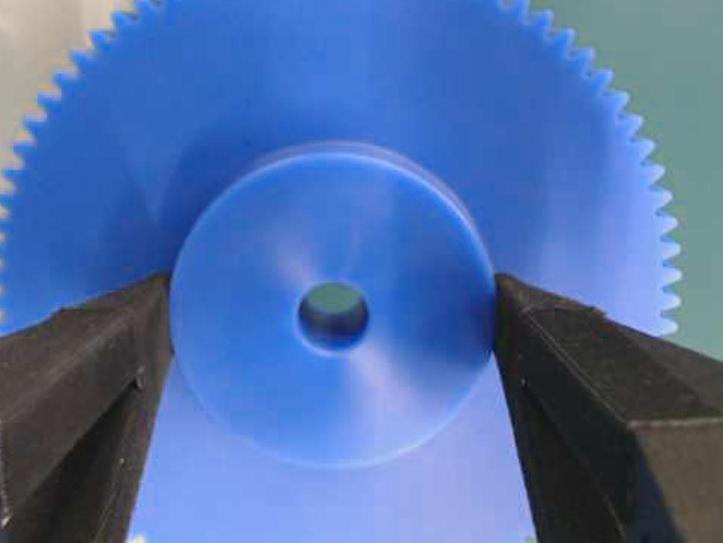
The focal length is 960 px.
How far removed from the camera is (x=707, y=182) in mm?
273

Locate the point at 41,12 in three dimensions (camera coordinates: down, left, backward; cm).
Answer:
(-6.8, 8.4, -25.0)

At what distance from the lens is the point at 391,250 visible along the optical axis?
0.521ft

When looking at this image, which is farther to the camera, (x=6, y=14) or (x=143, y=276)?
(x=6, y=14)

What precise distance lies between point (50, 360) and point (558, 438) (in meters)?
0.068

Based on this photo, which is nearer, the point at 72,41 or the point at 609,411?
the point at 609,411

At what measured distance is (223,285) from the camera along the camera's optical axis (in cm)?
16.0

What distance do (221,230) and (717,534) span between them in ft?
0.309

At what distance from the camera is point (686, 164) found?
0.273 m

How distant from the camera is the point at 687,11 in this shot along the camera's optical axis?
274mm

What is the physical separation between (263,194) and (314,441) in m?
0.045

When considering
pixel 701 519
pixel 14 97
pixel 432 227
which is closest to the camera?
pixel 701 519

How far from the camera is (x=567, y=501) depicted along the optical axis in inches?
4.99

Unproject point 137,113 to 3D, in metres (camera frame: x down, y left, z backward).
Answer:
(-0.028, 0.040, -0.169)

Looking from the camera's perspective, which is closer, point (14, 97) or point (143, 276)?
point (143, 276)

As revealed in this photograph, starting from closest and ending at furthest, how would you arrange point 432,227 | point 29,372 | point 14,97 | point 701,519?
point 701,519 → point 29,372 → point 432,227 → point 14,97

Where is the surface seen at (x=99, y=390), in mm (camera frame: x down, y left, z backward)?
(16, 36, -132)

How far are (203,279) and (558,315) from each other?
0.058m

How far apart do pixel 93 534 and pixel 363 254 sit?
6.1 centimetres

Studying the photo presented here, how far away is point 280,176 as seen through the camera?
15.4 cm

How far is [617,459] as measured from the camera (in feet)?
0.325

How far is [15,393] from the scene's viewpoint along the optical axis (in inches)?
4.10

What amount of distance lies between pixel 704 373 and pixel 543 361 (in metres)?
0.025
